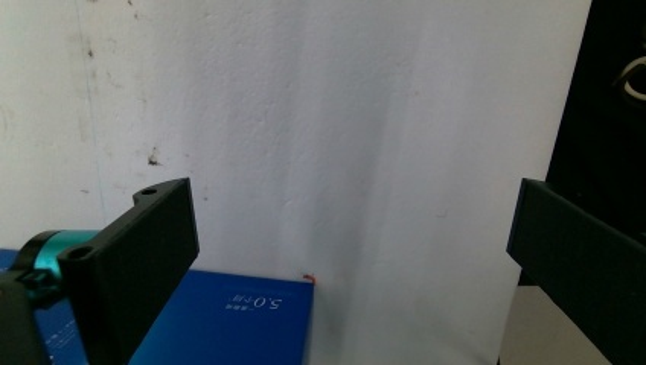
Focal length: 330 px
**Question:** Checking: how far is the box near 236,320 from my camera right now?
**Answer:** It's about 7.7 inches away.

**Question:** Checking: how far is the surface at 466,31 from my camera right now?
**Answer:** It's about 7.5 inches away.

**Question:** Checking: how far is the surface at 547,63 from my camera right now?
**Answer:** It's about 7.5 inches away.

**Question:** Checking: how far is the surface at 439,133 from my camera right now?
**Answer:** It's about 8.1 inches away.

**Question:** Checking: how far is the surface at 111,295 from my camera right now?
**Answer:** It's about 2.5 inches away.

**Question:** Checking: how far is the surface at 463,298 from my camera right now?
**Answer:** It's about 9.3 inches away.

